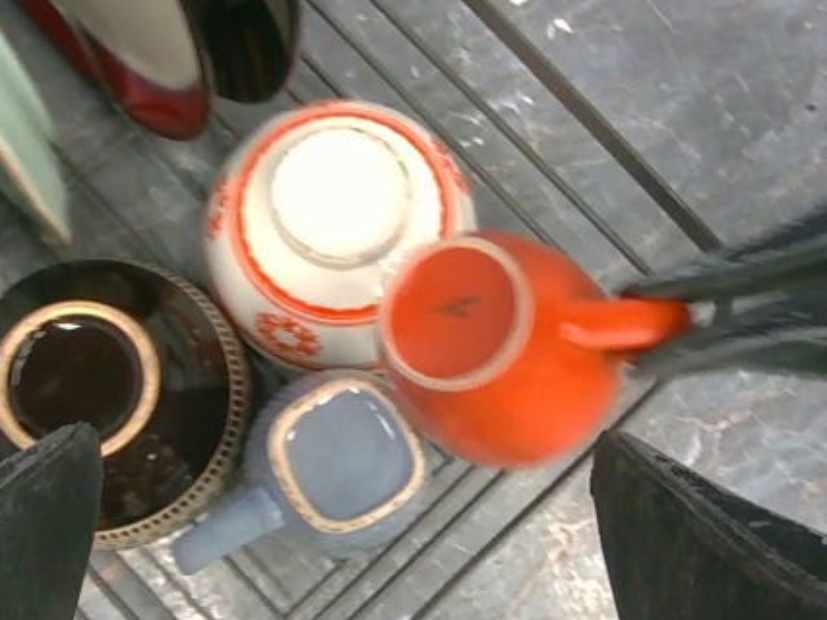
Operator: If the patterned white cup at [337, 196] slid into the orange cup at [508, 338], which way would the orange cup at [508, 338] get knocked from the camera's view, right or left?
1. left
2. right
Robot: 2. right
Operator: Viewed from the camera, which direction does the orange cup at [508, 338] move if it trades places with the patterned white cup at [337, 196]: left or right?
1. right
2. left
Robot: 2. left
Operator: If the camera may only move in a straight line, which of the orange cup at [508, 338] or the patterned white cup at [337, 196] is the longer trip to bump?
1. the orange cup
2. the patterned white cup
Robot: 2. the patterned white cup
Operator: Rotating the picture 90 degrees counterclockwise, which would sit farther right, the patterned white cup at [337, 196] or the orange cup at [508, 338]?
1. the orange cup
2. the patterned white cup
Robot: 1. the orange cup
Operator: Moving straight from the camera at a steady speed, which of the orange cup at [508, 338] or the patterned white cup at [337, 196] would be reached later?
1. the orange cup
2. the patterned white cup
Robot: 2. the patterned white cup
